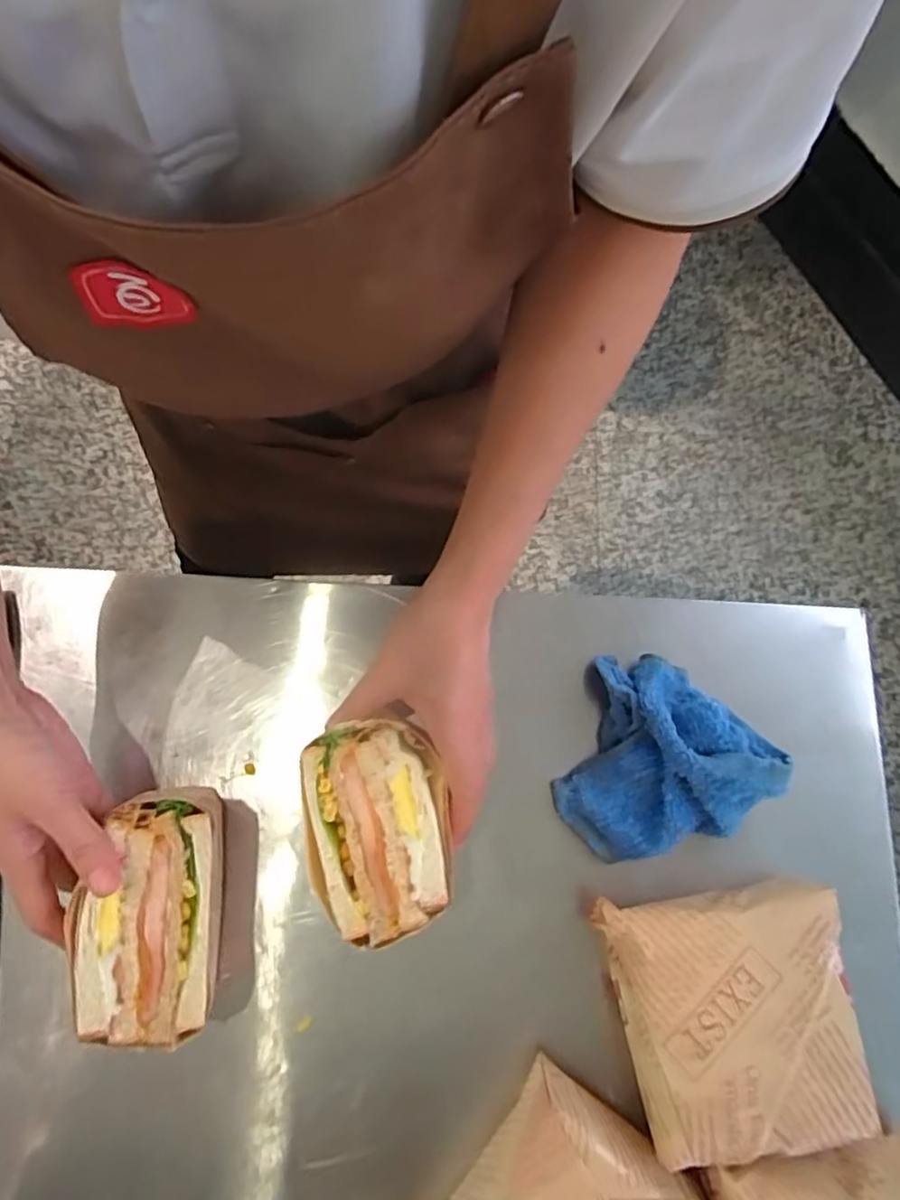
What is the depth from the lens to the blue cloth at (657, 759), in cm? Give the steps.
Edges: (551, 782), (789, 782)
Real size across the line of sight ≈ 15.3 cm
Apparent size = 789 - 551 = 238 px
Focal length ≈ 660 px
Distance = focal length * real size / apparent size = 660 * 15.3 / 238 = 42.4 cm
